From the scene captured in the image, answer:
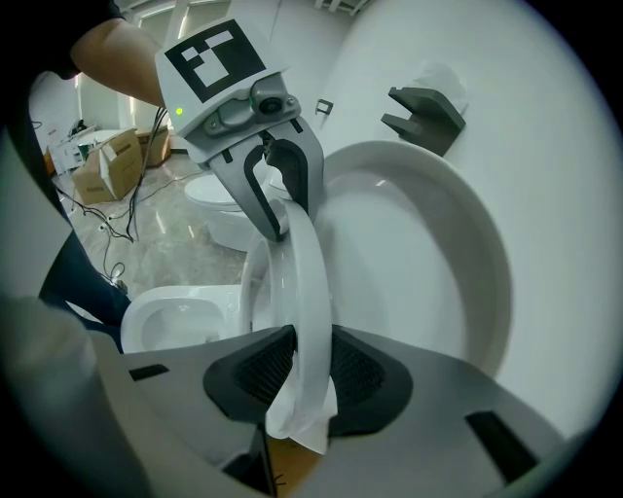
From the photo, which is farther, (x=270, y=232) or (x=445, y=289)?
(x=270, y=232)

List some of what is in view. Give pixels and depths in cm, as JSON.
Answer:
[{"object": "lid", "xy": [428, 262], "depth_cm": 9.3}]

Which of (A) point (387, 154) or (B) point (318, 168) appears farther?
(B) point (318, 168)

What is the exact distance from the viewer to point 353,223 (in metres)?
0.16

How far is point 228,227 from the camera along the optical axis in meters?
0.93

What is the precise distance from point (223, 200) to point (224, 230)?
278 millimetres

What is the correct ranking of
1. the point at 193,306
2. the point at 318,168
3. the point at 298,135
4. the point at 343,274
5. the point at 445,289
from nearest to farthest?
1. the point at 445,289
2. the point at 298,135
3. the point at 318,168
4. the point at 343,274
5. the point at 193,306

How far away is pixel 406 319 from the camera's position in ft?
0.37

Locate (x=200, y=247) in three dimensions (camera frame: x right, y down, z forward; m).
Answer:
(-0.865, -0.020, 0.987)

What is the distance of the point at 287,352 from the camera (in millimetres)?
88

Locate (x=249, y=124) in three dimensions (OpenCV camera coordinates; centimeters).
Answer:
(-5.0, -10.3, 9.3)

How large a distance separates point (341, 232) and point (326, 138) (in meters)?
1.10

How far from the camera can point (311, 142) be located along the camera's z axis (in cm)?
12.3

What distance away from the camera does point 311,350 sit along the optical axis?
82 millimetres

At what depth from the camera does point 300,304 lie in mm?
90

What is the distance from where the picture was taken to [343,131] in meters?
0.67

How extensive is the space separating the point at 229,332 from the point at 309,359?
1.516ft

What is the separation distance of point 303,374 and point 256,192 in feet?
0.48
